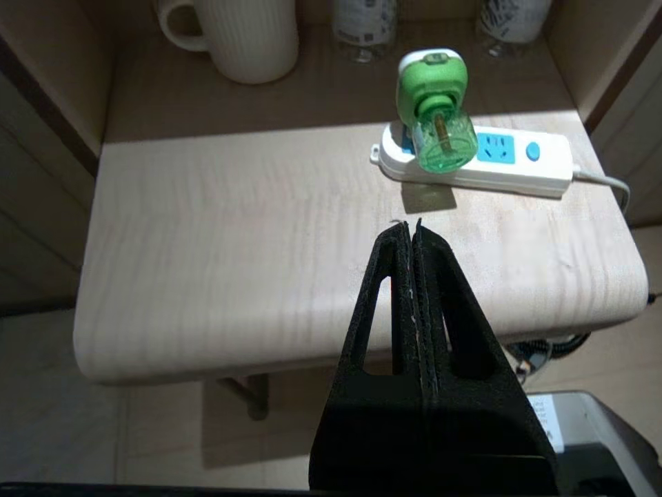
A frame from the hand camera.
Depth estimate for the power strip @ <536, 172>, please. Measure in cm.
Roughly 37.5 cm.
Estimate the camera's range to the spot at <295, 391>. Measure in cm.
Roughly 111.1 cm.
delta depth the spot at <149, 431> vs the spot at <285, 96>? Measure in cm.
Roughly 63.0 cm.
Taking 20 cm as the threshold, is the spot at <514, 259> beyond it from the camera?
Yes.
